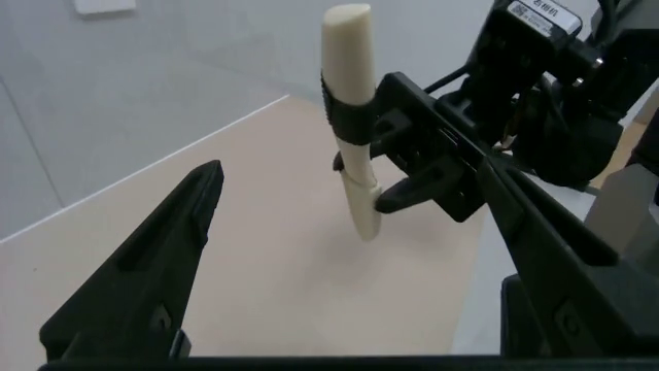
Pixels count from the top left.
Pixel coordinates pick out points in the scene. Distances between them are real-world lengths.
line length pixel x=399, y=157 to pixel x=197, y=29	56.9 cm
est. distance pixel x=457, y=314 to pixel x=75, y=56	66.7 cm
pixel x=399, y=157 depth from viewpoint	28.1 cm
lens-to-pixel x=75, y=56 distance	47.6 cm
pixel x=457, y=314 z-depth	49.2 cm
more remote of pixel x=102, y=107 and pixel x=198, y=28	pixel x=198, y=28
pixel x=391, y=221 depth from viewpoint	64.1 cm
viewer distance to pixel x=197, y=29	65.4 cm
